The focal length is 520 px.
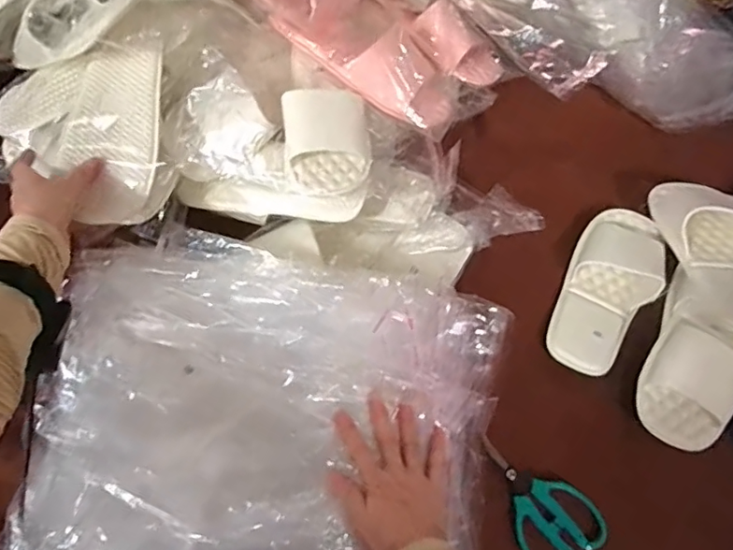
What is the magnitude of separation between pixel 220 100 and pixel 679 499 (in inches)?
25.49

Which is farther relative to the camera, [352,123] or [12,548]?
[352,123]

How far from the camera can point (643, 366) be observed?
1.929 feet

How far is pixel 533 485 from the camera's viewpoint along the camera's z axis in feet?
1.770

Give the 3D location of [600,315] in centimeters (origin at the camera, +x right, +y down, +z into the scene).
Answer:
(28.0, 4.9, 62.7)

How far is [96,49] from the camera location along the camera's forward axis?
1.844ft

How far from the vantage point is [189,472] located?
50.5cm

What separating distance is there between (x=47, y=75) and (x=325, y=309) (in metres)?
0.414

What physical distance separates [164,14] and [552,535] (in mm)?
680

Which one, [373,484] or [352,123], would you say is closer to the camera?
[373,484]

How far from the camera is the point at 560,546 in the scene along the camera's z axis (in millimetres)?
514

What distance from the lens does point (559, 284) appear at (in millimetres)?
654

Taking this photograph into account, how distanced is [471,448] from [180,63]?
1.768 ft

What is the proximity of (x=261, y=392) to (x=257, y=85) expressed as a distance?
35.2cm

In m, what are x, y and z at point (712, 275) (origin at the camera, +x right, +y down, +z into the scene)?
(0.396, 0.001, 0.600)

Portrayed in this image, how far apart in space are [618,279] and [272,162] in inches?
17.57

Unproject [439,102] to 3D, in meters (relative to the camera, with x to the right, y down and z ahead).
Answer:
(0.089, -0.209, 0.636)

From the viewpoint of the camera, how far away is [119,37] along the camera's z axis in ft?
1.846

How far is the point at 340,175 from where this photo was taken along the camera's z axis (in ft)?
1.921

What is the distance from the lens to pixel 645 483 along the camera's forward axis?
0.563 metres
